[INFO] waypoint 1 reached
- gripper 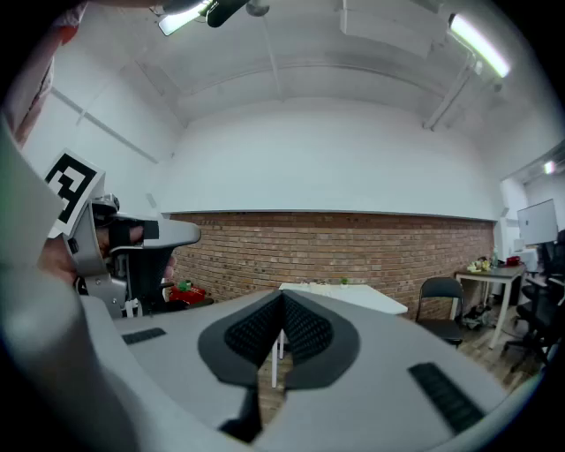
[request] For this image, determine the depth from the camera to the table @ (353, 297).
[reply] The table @ (353, 297) sits about 0.77 m away.
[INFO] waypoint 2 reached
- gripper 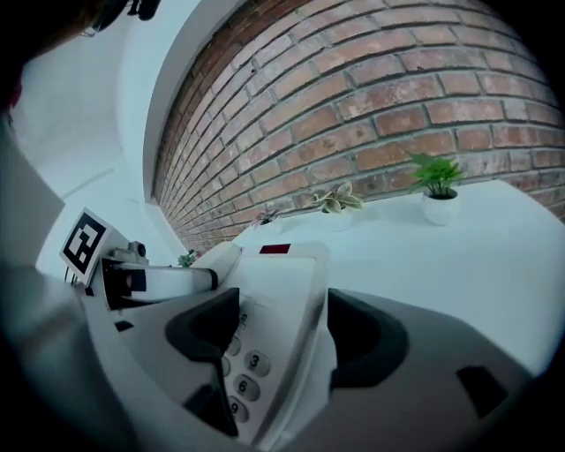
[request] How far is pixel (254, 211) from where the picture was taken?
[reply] Depth: 0.49 m.
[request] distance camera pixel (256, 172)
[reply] Somewhere near 0.40 m.
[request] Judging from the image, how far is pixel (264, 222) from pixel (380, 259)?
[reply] My estimate is 0.23 m.
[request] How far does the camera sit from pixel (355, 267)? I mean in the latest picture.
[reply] It's about 0.15 m away.
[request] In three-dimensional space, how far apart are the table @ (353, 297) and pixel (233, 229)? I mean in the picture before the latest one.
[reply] Approximately 1.25 m.
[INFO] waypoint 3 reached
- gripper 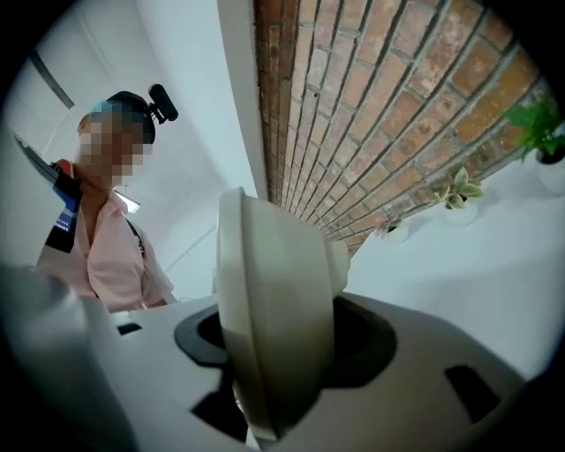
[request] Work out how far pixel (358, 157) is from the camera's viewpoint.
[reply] Estimated at 0.33 m.
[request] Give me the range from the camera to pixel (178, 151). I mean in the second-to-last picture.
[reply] Around 0.56 m.
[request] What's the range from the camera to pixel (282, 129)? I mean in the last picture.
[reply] Depth: 0.50 m.
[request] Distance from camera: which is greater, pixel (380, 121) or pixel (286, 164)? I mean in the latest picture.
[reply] Pixel (286, 164) is the more distant one.
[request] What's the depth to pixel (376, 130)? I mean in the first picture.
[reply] Roughly 1.17 m from the viewpoint.
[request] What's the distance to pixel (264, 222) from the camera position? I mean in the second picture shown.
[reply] Estimated at 0.30 m.
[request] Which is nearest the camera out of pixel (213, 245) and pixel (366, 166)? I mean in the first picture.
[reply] It looks like pixel (366, 166) is nearer.
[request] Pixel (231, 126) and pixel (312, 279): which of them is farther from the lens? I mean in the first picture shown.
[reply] Pixel (231, 126) is more distant.
